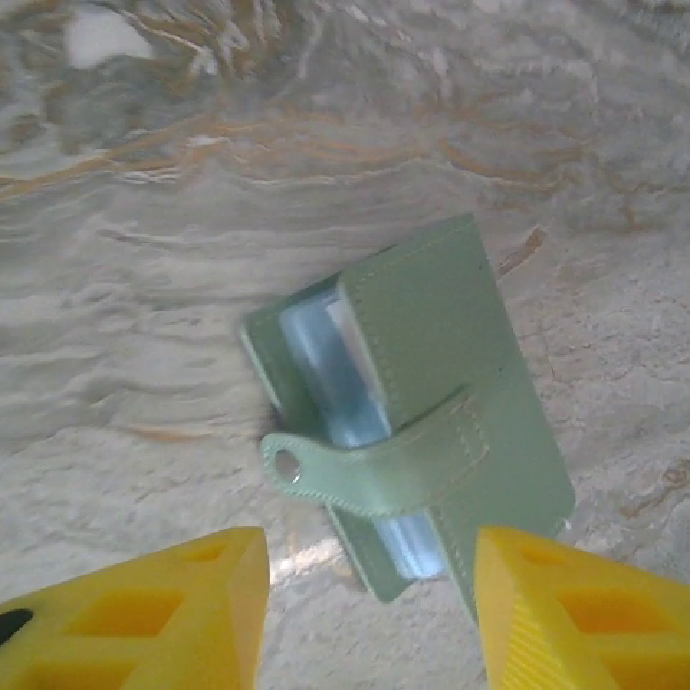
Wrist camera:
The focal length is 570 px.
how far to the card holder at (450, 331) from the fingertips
0.075m.
